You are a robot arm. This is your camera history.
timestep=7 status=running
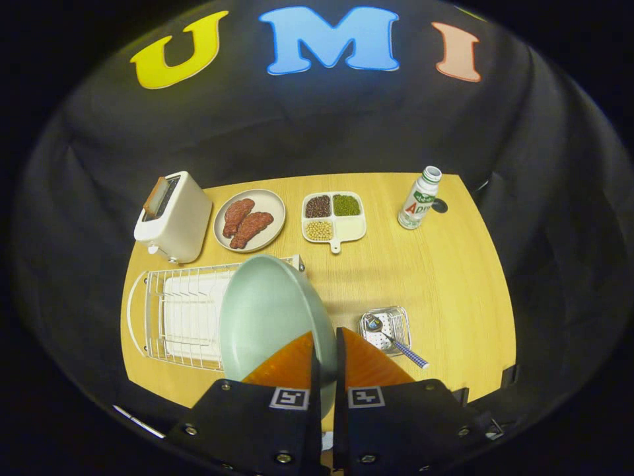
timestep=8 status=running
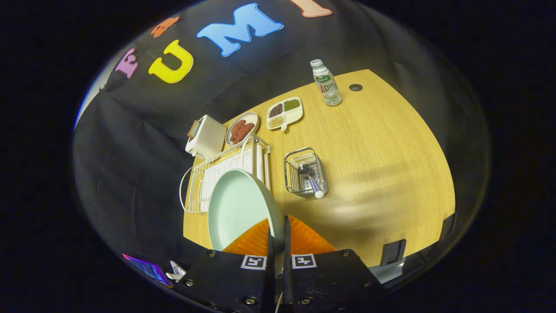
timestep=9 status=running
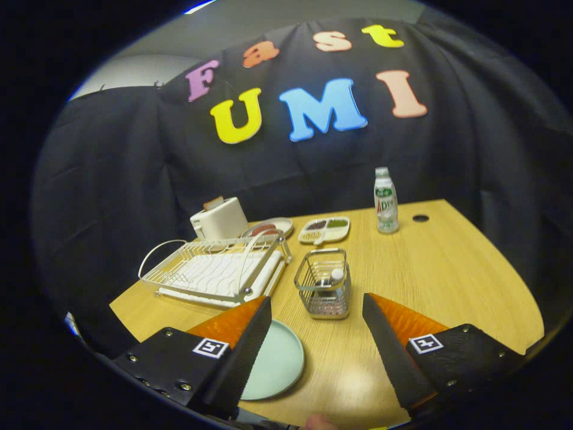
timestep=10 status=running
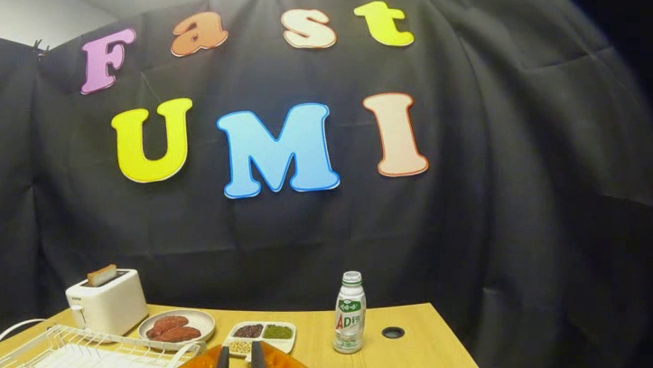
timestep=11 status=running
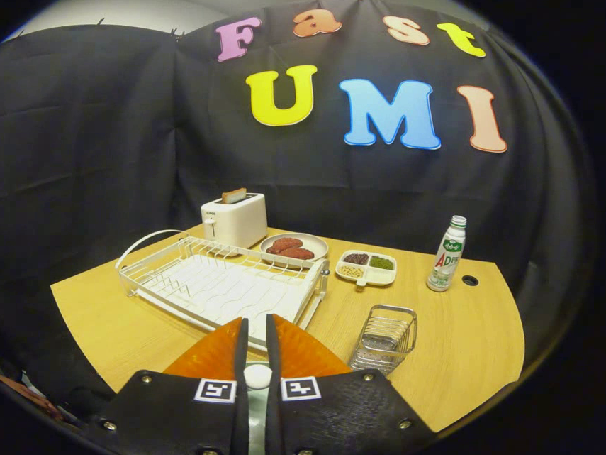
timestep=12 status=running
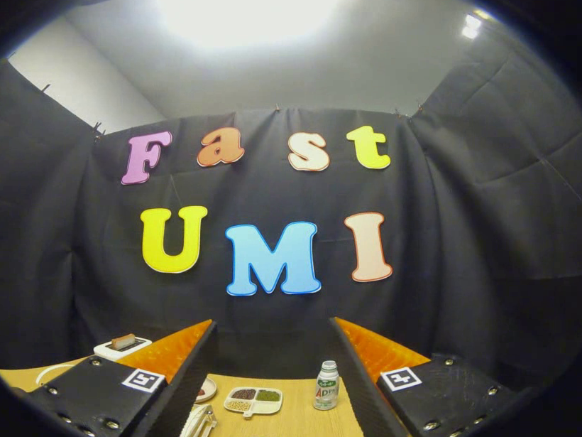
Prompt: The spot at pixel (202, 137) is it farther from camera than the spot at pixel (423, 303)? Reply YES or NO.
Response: YES

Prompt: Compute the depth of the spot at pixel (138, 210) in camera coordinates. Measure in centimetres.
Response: approximately 83.3 cm

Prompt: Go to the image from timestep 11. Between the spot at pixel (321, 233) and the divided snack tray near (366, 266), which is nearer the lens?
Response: the divided snack tray near (366, 266)

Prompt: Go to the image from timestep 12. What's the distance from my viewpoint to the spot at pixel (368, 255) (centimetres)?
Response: approximately 81.3 cm

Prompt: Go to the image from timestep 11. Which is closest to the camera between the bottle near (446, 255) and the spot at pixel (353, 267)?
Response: the bottle near (446, 255)

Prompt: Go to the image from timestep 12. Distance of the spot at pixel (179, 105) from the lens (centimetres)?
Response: approximately 202.4 cm

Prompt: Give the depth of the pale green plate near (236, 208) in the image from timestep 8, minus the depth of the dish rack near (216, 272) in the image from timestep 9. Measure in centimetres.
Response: -29.8 cm

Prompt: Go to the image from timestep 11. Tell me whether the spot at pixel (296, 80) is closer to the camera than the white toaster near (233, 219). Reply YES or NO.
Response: NO

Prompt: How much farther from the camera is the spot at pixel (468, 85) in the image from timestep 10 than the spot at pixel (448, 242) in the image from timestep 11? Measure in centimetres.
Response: 43.2 cm

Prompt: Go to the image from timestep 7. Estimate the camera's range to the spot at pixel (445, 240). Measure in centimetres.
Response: approximately 48.5 cm

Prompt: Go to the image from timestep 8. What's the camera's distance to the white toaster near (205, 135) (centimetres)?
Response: approximately 57.6 cm

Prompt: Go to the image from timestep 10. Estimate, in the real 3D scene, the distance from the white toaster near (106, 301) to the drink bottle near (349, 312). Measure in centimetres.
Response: approximately 54.7 cm

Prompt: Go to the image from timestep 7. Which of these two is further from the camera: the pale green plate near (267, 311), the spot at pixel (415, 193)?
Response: the spot at pixel (415, 193)

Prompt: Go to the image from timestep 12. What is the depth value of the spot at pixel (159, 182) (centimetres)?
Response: approximately 87.6 cm

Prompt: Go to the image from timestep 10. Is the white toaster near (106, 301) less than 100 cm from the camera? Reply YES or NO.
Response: YES

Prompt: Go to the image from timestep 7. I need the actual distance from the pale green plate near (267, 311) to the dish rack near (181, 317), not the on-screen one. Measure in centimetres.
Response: approximately 37.4 cm

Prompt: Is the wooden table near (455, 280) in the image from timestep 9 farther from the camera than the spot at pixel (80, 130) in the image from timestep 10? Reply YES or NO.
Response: NO

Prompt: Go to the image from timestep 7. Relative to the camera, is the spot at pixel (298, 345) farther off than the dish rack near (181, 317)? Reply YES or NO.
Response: NO

